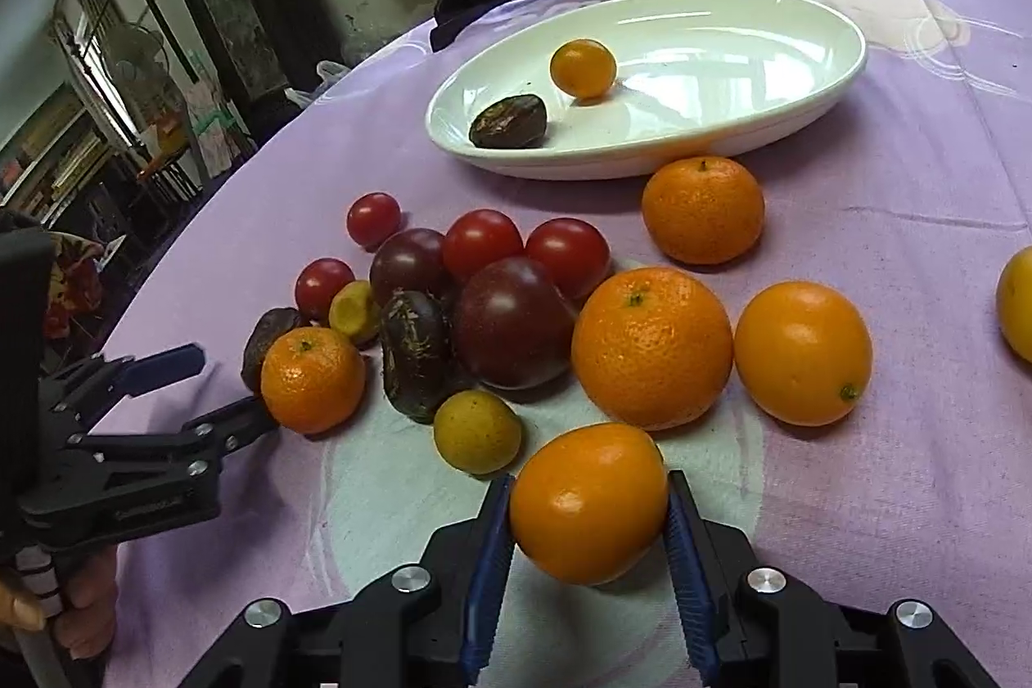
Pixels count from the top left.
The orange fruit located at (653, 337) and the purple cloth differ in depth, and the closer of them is the orange fruit.
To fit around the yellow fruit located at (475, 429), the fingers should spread 3 centimetres.
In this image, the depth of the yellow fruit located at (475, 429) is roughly 14 centimetres.
